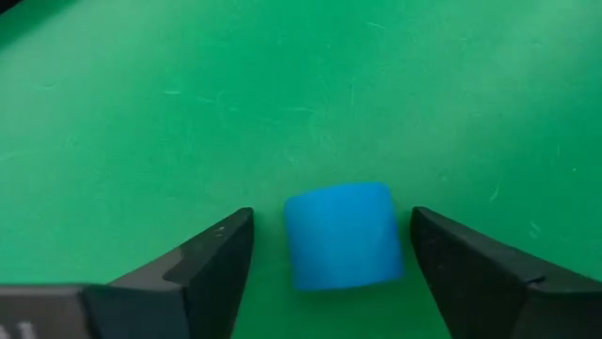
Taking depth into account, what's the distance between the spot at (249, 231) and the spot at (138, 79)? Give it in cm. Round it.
Approximately 8 centimeters.
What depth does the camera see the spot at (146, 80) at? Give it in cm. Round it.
Approximately 12 centimeters.
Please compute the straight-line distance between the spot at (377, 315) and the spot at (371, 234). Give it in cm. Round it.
Approximately 3 centimeters.
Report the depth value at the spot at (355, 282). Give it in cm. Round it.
Approximately 9 centimeters.
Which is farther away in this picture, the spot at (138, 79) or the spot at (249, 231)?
The spot at (138, 79).
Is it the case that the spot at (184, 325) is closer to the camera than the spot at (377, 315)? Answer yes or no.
Yes.
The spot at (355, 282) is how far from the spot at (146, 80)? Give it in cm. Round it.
Approximately 11 centimeters.
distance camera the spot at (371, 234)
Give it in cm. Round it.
Approximately 9 centimeters.
